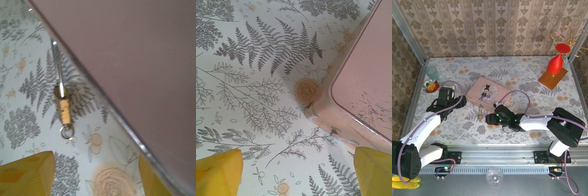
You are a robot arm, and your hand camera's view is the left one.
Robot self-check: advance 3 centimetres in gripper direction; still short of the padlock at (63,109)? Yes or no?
Yes.

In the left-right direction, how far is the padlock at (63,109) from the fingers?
Left: 30 millimetres.

